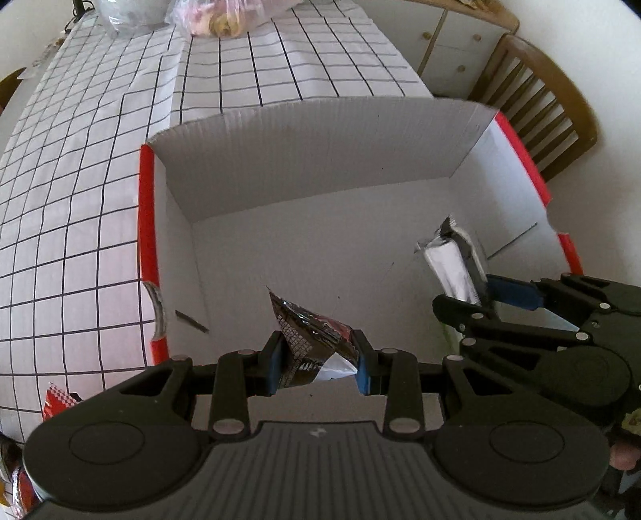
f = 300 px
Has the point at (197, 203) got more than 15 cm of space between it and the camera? Yes
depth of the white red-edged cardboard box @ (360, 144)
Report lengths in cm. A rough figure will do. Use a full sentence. The white red-edged cardboard box @ (360, 144) is at a depth of 21 cm.
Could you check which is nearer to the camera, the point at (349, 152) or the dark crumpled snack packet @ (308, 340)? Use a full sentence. Of the point at (349, 152) and the dark crumpled snack packet @ (308, 340), the shallower in depth is the dark crumpled snack packet @ (308, 340).
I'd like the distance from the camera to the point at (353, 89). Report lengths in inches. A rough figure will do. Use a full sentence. Along the camera's viewing axis, the point at (353, 89) is 13 in out.
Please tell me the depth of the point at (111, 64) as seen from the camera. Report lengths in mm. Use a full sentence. The point at (111, 64) sits 323 mm from the camera.
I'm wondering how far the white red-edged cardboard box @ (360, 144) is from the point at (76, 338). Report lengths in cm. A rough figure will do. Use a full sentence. The vector from the point at (76, 338) to the white red-edged cardboard box @ (360, 144) has a length of 30 cm.
